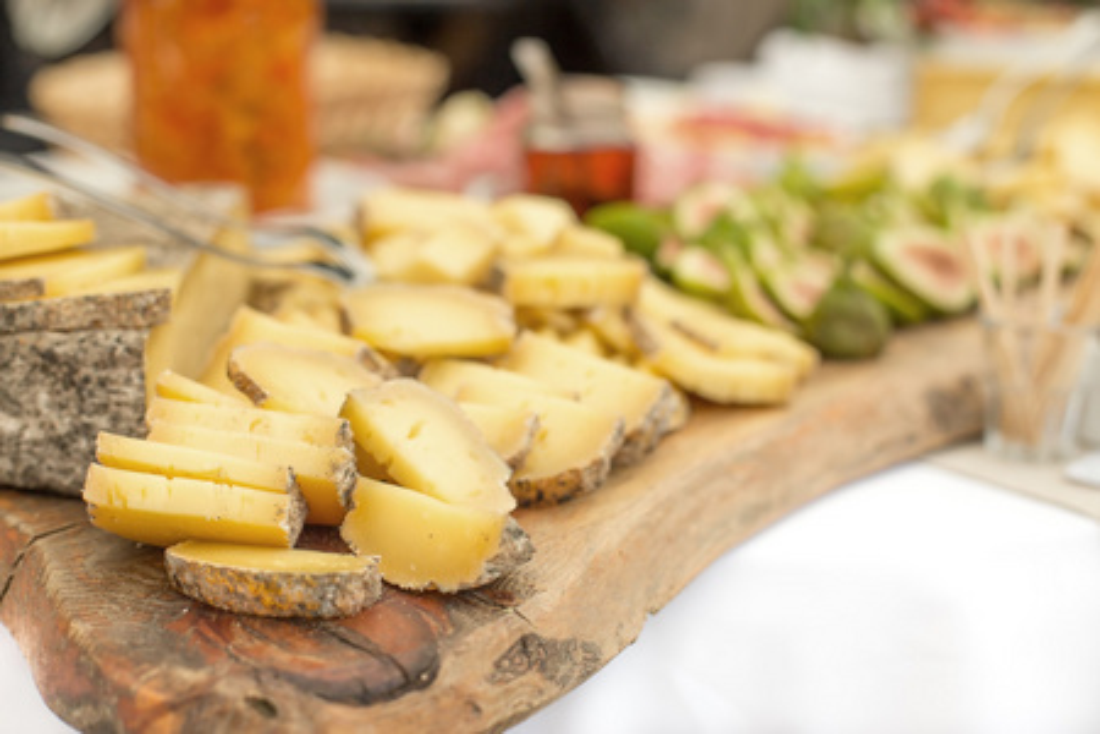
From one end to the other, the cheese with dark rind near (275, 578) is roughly 7 cm.
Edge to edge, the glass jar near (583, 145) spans 7 cm.
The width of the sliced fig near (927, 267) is 3 cm.
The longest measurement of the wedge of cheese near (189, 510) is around 7 cm.
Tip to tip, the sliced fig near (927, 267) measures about 5 cm.
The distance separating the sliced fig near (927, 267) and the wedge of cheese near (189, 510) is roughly 43 cm.
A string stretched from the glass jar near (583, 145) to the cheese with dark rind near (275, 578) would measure 45 cm.
